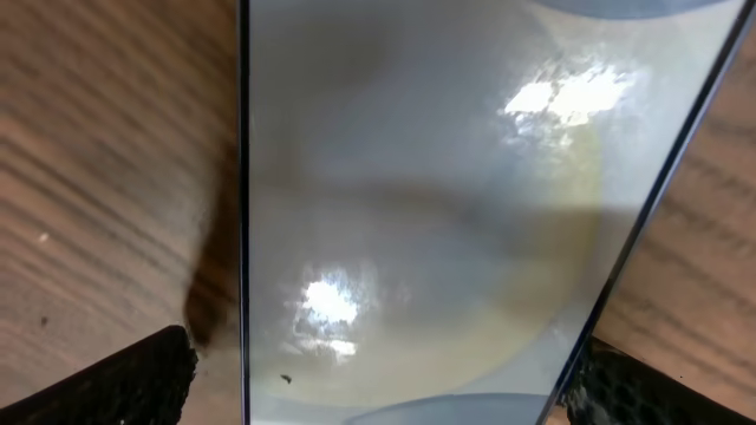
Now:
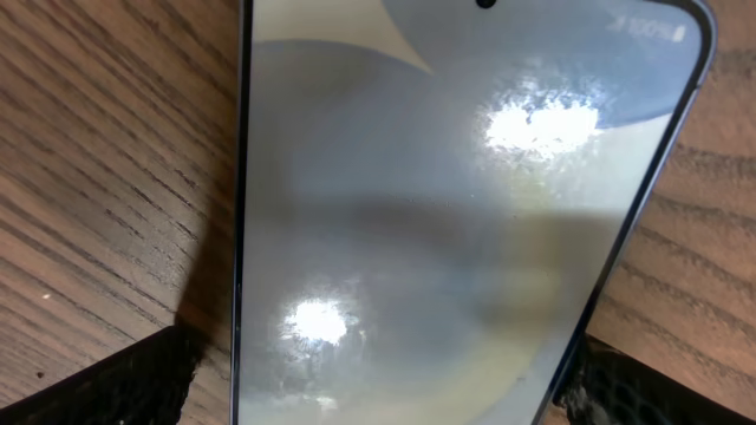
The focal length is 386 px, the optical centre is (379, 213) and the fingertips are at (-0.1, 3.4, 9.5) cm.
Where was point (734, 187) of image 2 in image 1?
out of view
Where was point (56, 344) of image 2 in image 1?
[58, 289]
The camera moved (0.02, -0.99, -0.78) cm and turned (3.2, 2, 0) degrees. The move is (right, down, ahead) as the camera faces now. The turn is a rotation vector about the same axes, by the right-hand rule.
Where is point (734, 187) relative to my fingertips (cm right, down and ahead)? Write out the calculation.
Same point in image 1: out of view, so can't triangulate
Estimated depth: about 8.0 cm
Right of the camera = (x - centre x) * depth / focal length = (734 - 379) * 8.0 / 386 = 7.4 cm
Down from the camera = (y - centre y) * depth / focal length = (187 - 213) * 8.0 / 386 = -0.5 cm
From the fingertips = (right, down, depth) - fingertips = (7.4, -0.5, 8.0) - (-0.1, 3.4, 9.5) = (7.5, -3.9, -1.5) cm
Between the fingers? no
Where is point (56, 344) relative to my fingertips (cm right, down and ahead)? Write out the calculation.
Same point in image 1: (58, 289)
Lens distortion: small
Without the rotation = (58, 289) rotated by (-3.2, -2, 0) degrees = (30, 314)
Disparity in y = 314 - 344 = -30 px
Pixels from centre = 314 - 213 = 101 px
Depth = (focal length * move down - pixels from centre * move ahead) / disparity = (386 * (-0.99) - 101 * (-0.78)) / (-30) = (-382.14 - (-78.78)) / (-30) = -303.36 / (-30) = 10.1 cm
Right of the camera: about -8.6 cm
Down from the camera: about 3.5 cm
From the fingertips = (right, down, depth) - fingertips = (-8.6, 3.5, 10.1) - (-0.1, 3.4, 9.5) = (-8.5, 0.1, 0.6) cm
Between the fingers? no
